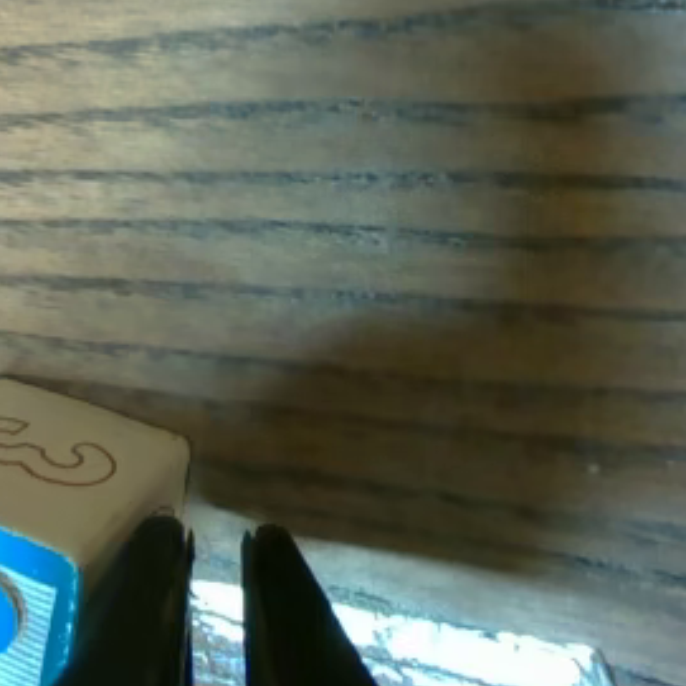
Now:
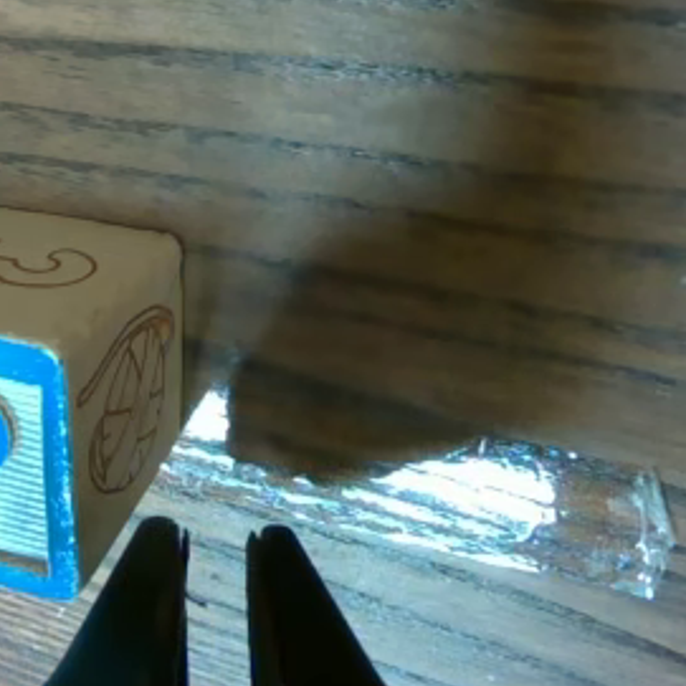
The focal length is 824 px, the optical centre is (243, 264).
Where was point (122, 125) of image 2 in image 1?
[92, 346]
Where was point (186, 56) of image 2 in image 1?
[143, 288]
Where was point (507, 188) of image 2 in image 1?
[426, 391]
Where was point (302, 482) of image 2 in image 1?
hidden
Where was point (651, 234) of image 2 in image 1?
[557, 427]
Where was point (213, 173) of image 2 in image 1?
[172, 386]
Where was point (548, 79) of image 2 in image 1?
[447, 297]
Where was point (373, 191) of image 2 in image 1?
[310, 397]
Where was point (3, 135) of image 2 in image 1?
out of view
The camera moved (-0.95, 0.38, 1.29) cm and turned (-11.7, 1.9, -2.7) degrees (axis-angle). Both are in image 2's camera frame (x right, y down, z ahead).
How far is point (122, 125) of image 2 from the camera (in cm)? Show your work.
In image 1: (92, 346)
Lens distortion: small
Without the rotation = (92, 346) rotated by (11.7, -1.9, 2.7) degrees = (64, 169)
Parallax in x = 64 - 122 = -58 px
Pixels from centre = 64 - 243 = -179 px
Depth = (focal length * move right - pixels from centre * move ahead) / parallax = (824 * (-0.95) - (-179) * 1.29) / (-58) = (-782.8 - (-230.91)) / (-58) = -551.89 / (-58) = 9.5 cm
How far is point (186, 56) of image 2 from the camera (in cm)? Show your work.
In image 1: (143, 288)
Lens distortion: small
Without the rotation = (143, 288) rotated by (11.7, -1.9, 2.7) degrees = (116, 112)
Parallax in x = 116 - 186 = -70 px
Pixels from centre = 116 - 243 = -127 px
Depth = (focal length * move right - pixels from centre * move ahead) / parallax = (824 * (-0.95) - (-127) * 1.29) / (-70) = (-782.8 - (-163.83)) / (-70) = -618.97 / (-70) = 8.8 cm
